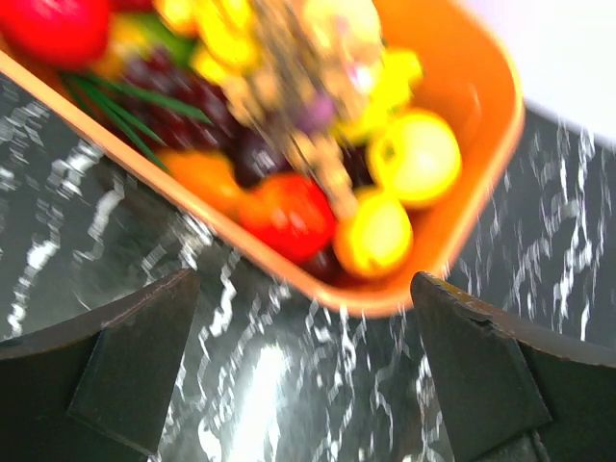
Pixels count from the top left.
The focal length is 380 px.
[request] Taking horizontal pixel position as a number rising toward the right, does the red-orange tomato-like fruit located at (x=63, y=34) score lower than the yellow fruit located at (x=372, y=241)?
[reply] yes
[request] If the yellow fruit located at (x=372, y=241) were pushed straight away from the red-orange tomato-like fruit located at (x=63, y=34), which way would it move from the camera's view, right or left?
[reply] right
